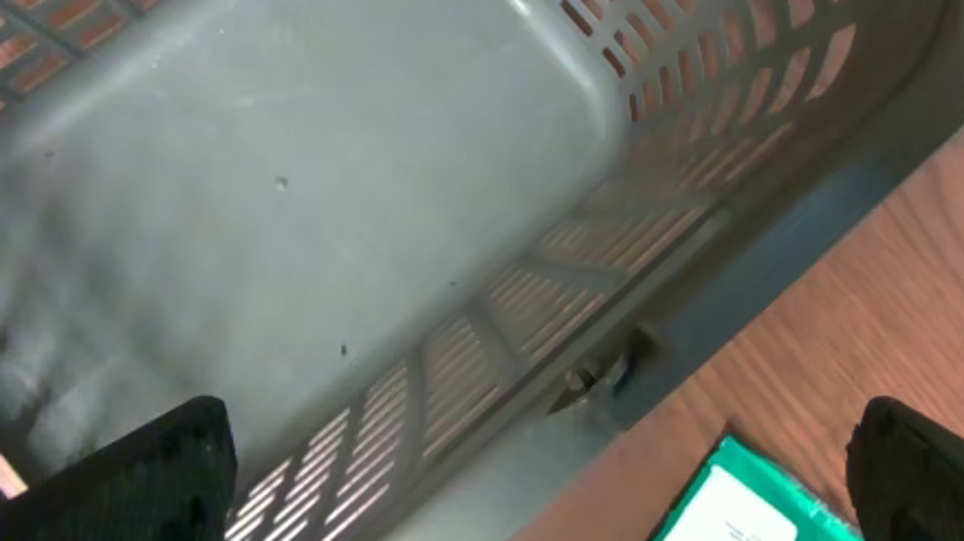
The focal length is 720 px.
what move, relative to the hand itself, reaches the green packet
Answer:
Shift 11.9 centimeters right, 28.4 centimeters down and 20.9 centimeters forward.
how far away is the grey basket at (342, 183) from the camera in this shot
Answer:
Somewhere near 40.8 centimeters.
How far do I need to slide sideways to line up with the grey basket?
Answer:
I'd say 11.2 centimeters left.
